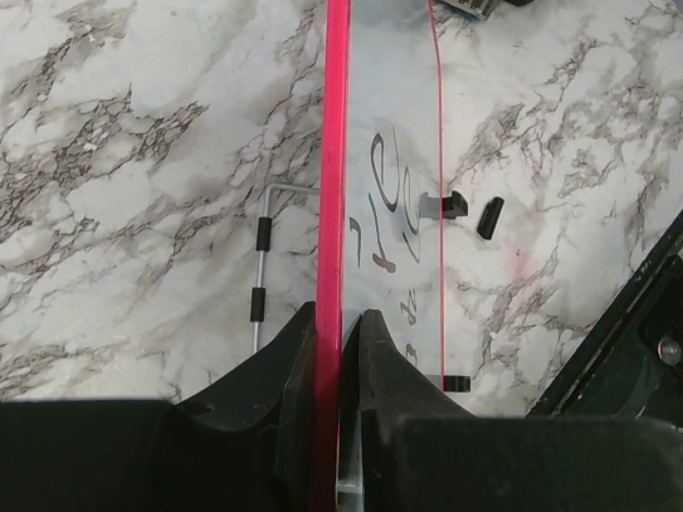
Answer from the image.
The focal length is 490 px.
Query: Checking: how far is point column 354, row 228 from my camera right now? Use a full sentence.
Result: The camera is separated from point column 354, row 228 by 13.8 centimetres.
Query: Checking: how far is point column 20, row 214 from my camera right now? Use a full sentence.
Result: The camera is separated from point column 20, row 214 by 34.2 centimetres.
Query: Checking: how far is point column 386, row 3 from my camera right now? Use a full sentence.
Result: The camera is separated from point column 386, row 3 by 19.7 centimetres.
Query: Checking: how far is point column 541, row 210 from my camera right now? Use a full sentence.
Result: The camera is separated from point column 541, row 210 by 47.4 centimetres.
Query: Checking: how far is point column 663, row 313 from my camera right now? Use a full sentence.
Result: The camera is separated from point column 663, row 313 by 49.1 centimetres.
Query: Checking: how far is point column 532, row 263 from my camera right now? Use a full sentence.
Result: The camera is separated from point column 532, row 263 by 46.0 centimetres.
